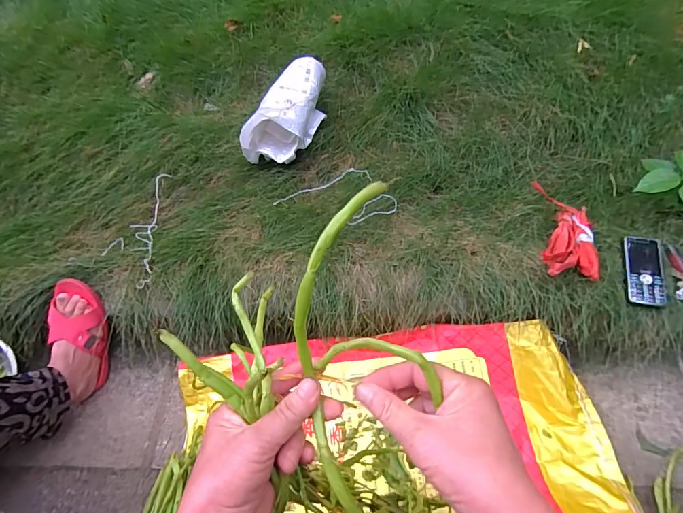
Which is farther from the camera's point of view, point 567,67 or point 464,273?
point 567,67

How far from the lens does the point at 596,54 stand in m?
1.071

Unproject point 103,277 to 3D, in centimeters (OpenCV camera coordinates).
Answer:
(-46.2, 4.0, 75.8)

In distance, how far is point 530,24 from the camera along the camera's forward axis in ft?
3.718

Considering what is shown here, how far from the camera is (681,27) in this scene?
1.252m

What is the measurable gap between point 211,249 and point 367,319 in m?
0.338

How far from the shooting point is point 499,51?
1.098 m

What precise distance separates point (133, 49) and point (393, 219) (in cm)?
105.0

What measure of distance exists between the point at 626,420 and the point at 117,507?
91.6 centimetres

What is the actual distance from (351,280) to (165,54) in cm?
101.9

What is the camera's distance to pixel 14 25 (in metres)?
1.351

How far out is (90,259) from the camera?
75.2 cm

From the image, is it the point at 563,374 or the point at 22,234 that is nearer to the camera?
the point at 563,374

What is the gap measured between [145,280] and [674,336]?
3.066 ft

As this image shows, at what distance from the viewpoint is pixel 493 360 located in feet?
2.381

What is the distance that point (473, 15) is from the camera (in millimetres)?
1161

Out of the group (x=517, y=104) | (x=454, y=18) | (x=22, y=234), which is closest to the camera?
(x=22, y=234)

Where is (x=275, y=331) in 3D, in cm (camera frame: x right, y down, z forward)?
(-12.6, 14.1, 75.3)

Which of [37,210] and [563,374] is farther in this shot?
[37,210]

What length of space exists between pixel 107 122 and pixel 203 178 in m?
0.365

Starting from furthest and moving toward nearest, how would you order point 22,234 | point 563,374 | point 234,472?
1. point 22,234
2. point 563,374
3. point 234,472

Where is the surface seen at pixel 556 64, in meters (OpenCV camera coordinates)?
(0.561, -0.502, 1.069)

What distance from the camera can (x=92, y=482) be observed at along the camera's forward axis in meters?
0.720
